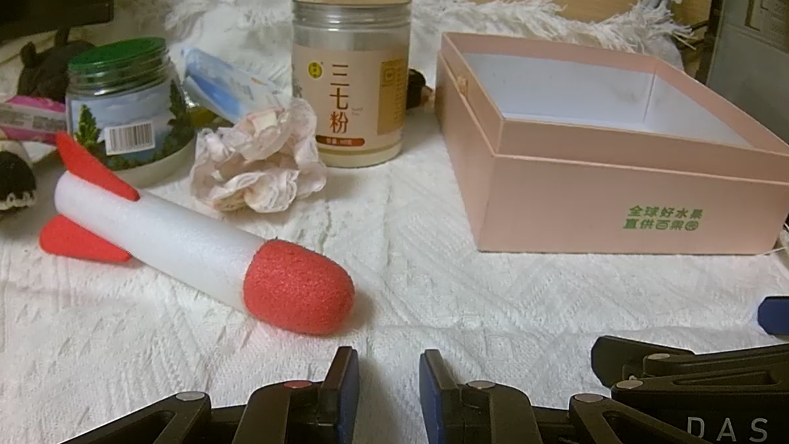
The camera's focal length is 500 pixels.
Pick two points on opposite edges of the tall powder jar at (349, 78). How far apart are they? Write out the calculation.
Actual size ≈ 6.9 cm
Edge pixels: (292, 78), (408, 80)
Size in the image = √((408 - 292)² + (80 - 78)²) = 116 px
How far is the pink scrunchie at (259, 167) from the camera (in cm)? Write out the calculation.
Actual size ≈ 6.4 cm
Edge pixels: (191, 186), (317, 147)
Size in the image = √((317 - 191)² + (186 - 147)²) = 132 px
Depth = focal length · actual size / size in the image = 500 · 6.4 / 132 = 24.2 cm
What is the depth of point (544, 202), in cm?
21.4
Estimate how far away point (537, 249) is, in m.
0.23
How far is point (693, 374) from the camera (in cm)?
10.2
